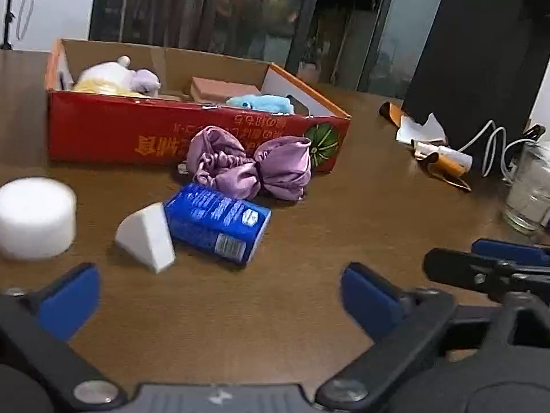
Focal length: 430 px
Operator: To push the red cardboard box near (109, 130) off the farther of the photo's left and right edges, which side of it do I poke, left or right?
A) right
B) left
Robot: B
Operator: Asked to hand over the right-hand one of the two as seen in the picture, which would you give, the white round sponge near (32, 219) or the blue tissue pack?
A) the blue tissue pack
B) the white round sponge
Robot: A
Operator: Sweeping your eyes across from the left edge, would the white round sponge near (32, 219) be seen before or after the midpoint?
A) after
B) before
Robot: B
Operator: Is `depth(the white round sponge near (32, 219)) - depth(the purple satin scrunchie bow)` negative or positive?
A) positive
B) negative
Robot: B
Operator: If the photo were rotated 360 degrees, which side would the black bag near (480, 56) end up on, left or right?
A) left
B) right
Robot: B
Operator: Reading the image from its right edge, does the purple satin scrunchie bow come later than the white wedge sponge near (146, 235)?
A) yes
B) no
Robot: B
